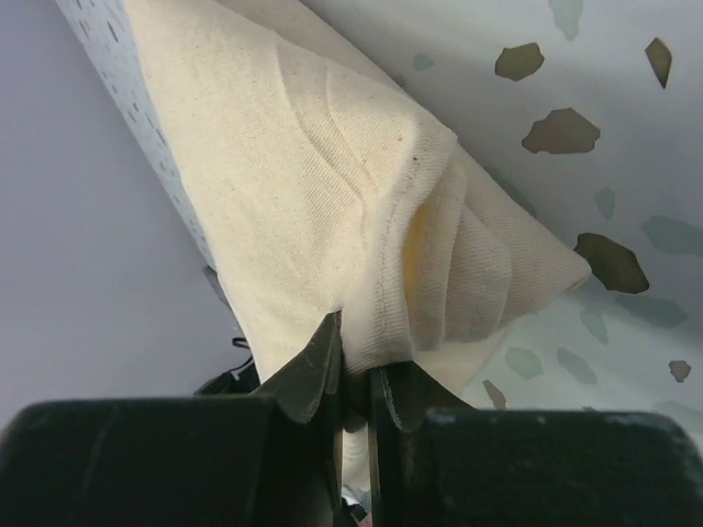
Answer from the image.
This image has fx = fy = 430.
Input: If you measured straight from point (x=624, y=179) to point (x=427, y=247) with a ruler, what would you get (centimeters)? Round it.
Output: 5 centimeters
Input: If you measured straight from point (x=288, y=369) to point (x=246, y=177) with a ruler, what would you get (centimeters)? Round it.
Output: 8 centimeters
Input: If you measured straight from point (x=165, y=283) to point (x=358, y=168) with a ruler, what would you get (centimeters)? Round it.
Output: 73 centimeters
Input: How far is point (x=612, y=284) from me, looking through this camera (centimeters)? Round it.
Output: 12 centimeters
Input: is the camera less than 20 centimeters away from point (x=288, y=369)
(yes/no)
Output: yes
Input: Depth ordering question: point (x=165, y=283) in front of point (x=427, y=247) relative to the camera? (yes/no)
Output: no
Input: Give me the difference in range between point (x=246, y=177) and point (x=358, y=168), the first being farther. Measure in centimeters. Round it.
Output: 3 centimeters
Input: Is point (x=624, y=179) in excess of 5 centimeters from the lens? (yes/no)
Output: yes
